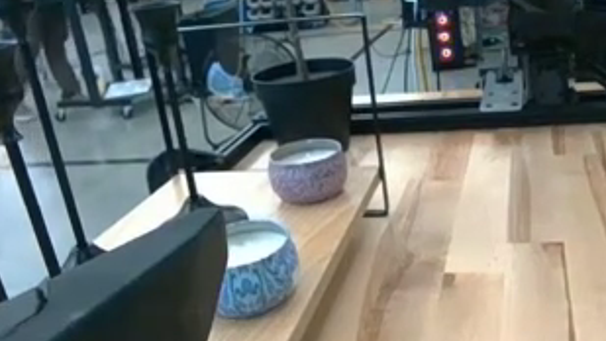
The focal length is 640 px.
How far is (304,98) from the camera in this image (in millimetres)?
615

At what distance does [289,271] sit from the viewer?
370mm

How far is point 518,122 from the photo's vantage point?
66.1cm

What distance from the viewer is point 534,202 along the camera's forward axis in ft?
1.63

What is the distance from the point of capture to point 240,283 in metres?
0.35

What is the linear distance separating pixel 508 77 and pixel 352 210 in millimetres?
320

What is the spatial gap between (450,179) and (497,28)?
192 mm

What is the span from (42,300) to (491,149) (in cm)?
56.5

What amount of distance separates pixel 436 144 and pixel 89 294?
58.2cm

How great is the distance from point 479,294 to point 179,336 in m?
0.35

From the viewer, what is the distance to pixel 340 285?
45.6 cm

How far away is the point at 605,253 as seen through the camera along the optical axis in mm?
421

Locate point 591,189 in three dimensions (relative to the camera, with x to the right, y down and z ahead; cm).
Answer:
(23.7, 1.6, 49.7)

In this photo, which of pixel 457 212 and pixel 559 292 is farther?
pixel 457 212

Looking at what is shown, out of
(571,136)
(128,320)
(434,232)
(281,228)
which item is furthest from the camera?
(571,136)

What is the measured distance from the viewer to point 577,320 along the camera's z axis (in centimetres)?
37.0

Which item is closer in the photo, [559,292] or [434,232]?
[559,292]

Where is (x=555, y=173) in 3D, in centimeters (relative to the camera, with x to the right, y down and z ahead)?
(22.1, 0.3, 53.2)

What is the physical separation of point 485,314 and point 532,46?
365 mm

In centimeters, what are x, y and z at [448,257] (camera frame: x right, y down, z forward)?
(10.5, 6.3, 45.2)

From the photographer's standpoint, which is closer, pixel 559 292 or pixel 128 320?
pixel 128 320

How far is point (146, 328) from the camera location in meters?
0.09

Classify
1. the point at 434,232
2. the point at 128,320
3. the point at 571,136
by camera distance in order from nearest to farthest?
1. the point at 128,320
2. the point at 434,232
3. the point at 571,136
